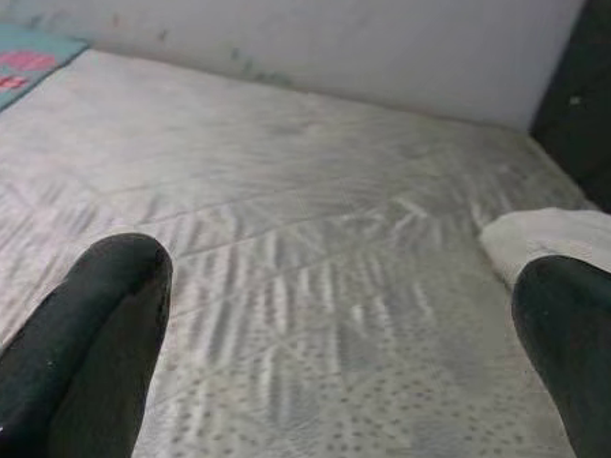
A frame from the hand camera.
Operator: Which one's further back, the spot at pixel (603, 380) or the spot at pixel (289, 363)?
Robot: spot at pixel (289, 363)
Operator: Please give distance of the spot at pixel (90, 214) from the spot at pixel (169, 216). Answer in cm. Just the number.
Robot: 11.3
Operator: Work out how far the spot at pixel (607, 284) is from the camera's viewpoint. Answer in cm. Just the number.
Robot: 8.2
Operator: Quick one: the spot at pixel (100, 364) or the spot at pixel (169, 216), which is farther out from the camera?
Robot: spot at pixel (169, 216)
Operator: What's the distance from my viewpoint to the spot at pixel (90, 214), in cm? Just the number.
Robot: 80.7
Operator: Tell me the distance from the viewpoint to the spot at pixel (138, 273). Answer in cm. Just the number.
Robot: 8.6
Operator: How far apart, point to point, are the spot at pixel (100, 364) and the spot at pixel (138, 273), in cm? Just the number.
Robot: 1.9
Operator: What's the distance between the spot at pixel (603, 380) and the spot at pixel (607, 284), in cm? Just the number.
Robot: 1.5
